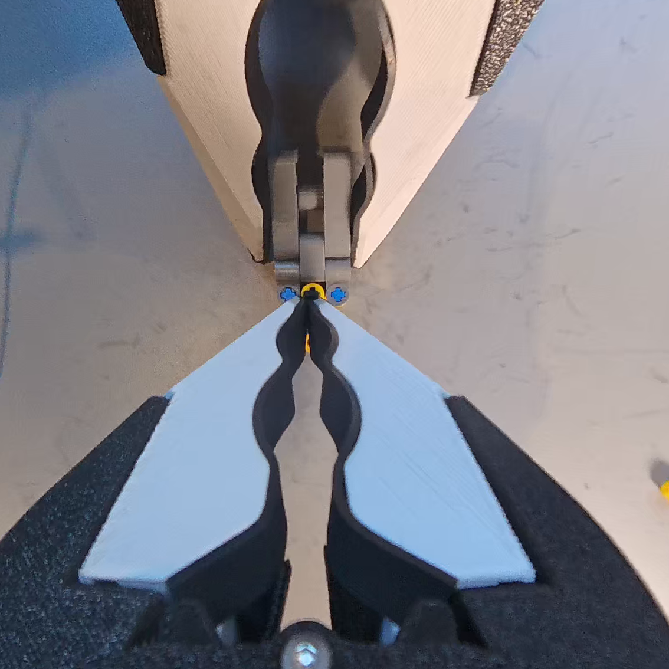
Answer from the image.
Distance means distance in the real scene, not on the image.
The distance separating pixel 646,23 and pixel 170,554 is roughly 20.7 cm.
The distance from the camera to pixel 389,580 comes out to 6.8 cm.
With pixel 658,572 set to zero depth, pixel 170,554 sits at -11.0 cm.
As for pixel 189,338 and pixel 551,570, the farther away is pixel 189,338.
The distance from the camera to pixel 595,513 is 17.3 cm.
